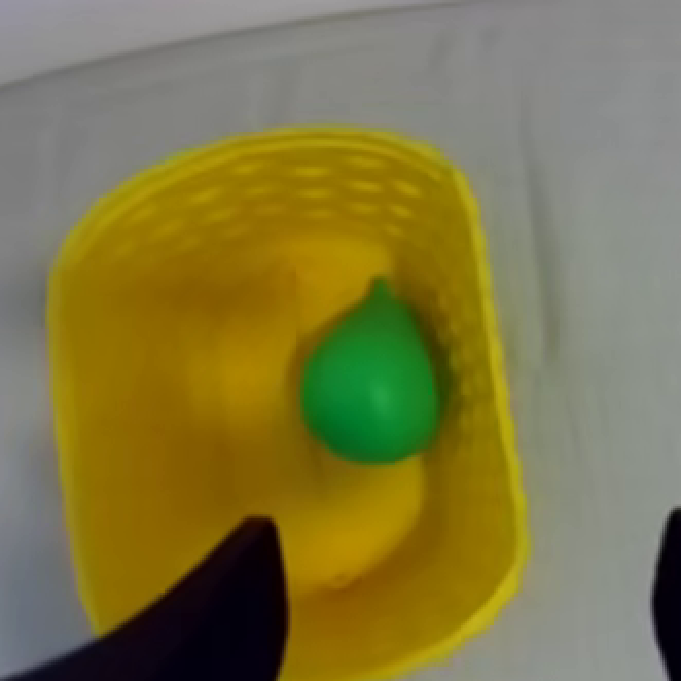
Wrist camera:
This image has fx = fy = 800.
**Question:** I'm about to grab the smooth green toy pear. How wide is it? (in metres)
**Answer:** Around 0.069 meters

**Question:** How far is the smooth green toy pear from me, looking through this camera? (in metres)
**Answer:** Around 0.363 meters

